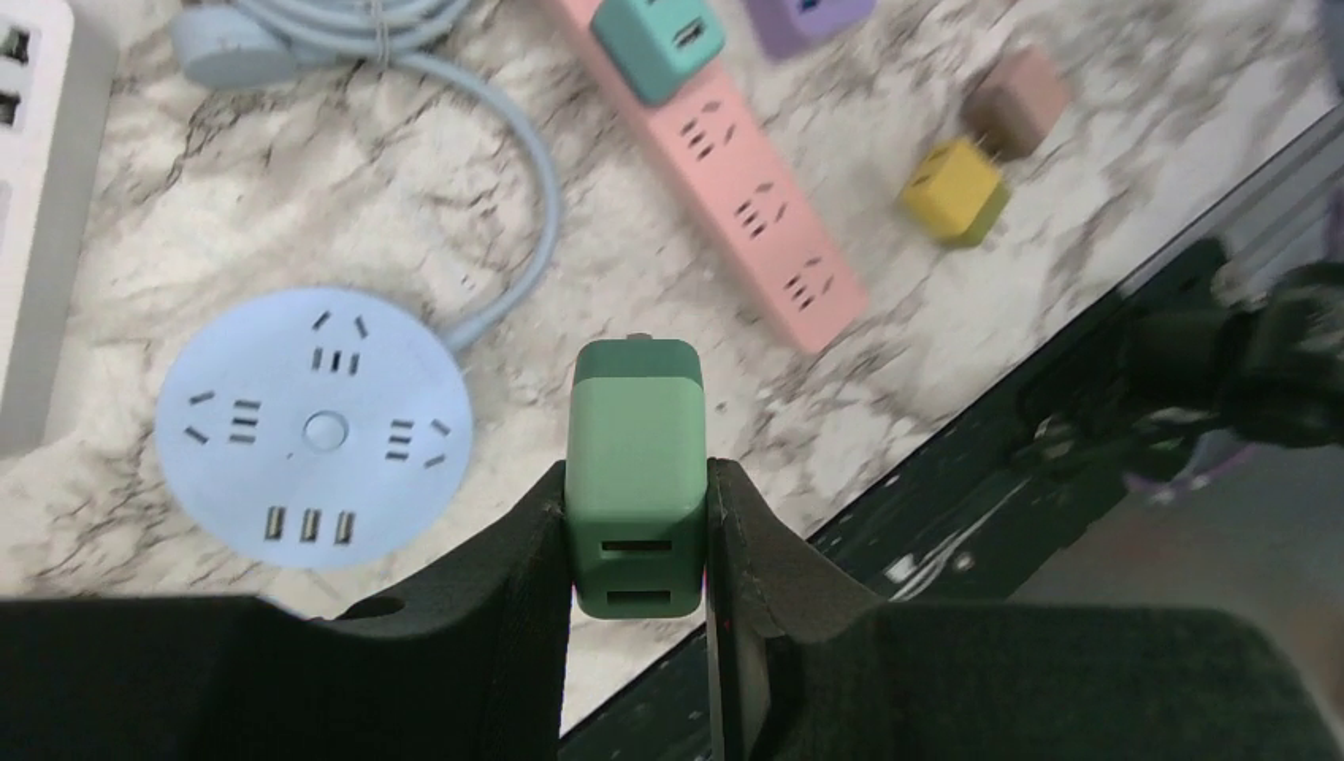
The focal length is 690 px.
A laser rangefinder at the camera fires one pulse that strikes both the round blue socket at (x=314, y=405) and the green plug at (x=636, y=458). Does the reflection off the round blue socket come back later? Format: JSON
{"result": "yes"}
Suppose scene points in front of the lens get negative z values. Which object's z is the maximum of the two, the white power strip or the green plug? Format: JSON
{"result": "the green plug"}
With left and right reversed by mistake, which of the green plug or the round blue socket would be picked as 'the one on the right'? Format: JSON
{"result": "the round blue socket"}
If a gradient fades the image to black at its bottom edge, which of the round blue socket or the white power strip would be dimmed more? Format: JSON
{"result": "the round blue socket"}
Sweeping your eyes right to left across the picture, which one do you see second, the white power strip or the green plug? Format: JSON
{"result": "the white power strip"}
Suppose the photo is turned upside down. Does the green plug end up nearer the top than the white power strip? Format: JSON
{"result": "yes"}
